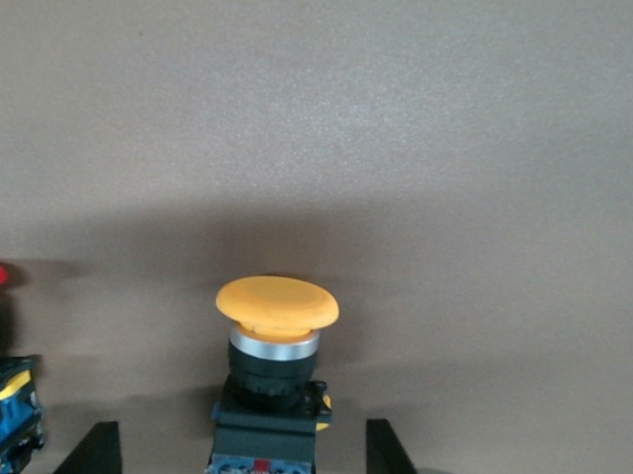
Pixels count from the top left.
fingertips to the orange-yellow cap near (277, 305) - 6 cm
